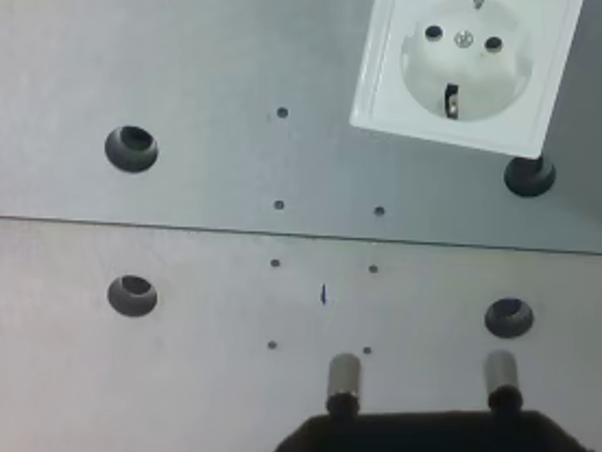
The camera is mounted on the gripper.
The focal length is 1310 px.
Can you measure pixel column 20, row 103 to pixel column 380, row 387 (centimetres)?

16.9 centimetres

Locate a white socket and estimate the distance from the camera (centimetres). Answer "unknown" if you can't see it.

column 470, row 49, 40.4 centimetres

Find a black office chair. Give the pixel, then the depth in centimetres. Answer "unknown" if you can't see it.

unknown

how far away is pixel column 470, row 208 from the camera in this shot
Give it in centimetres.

46.6 centimetres

